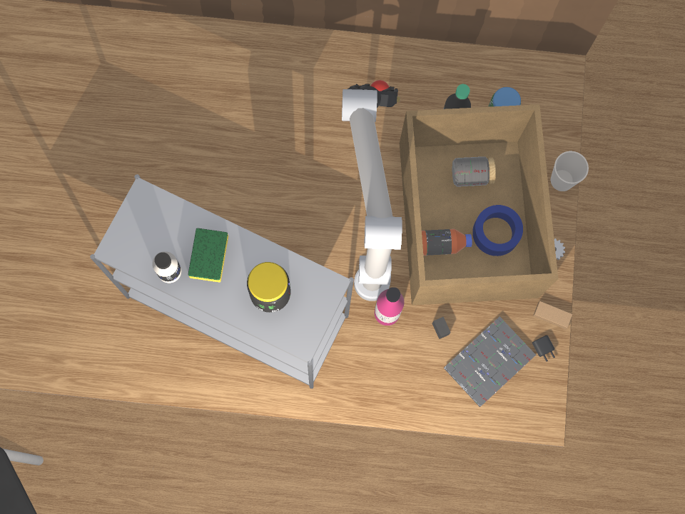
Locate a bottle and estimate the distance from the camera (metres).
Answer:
[166,267], 2.075 metres

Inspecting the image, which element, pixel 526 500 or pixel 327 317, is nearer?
pixel 327 317

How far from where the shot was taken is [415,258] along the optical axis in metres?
2.431

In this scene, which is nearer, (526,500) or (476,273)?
(476,273)

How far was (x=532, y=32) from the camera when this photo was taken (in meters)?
2.693

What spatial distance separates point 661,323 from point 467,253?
1108 mm

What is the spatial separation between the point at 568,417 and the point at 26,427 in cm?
164.5

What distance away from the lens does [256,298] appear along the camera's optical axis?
205.5 centimetres

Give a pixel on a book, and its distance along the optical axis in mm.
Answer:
(489, 361), 2543 mm

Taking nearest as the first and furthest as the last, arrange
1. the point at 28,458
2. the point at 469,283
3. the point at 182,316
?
the point at 469,283 → the point at 182,316 → the point at 28,458

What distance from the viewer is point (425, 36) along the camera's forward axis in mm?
2774

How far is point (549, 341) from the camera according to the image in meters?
2.553

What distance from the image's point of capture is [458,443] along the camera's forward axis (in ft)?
10.986

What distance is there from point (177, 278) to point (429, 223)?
0.720 meters

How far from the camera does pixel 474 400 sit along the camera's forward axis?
8.323 feet

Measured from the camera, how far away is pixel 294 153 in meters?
2.663

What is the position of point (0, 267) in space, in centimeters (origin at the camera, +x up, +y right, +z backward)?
(-2.4, -80.2, -258.6)

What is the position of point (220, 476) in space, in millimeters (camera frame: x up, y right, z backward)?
(-659, -365, -3313)

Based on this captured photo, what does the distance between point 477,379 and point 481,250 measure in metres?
0.308
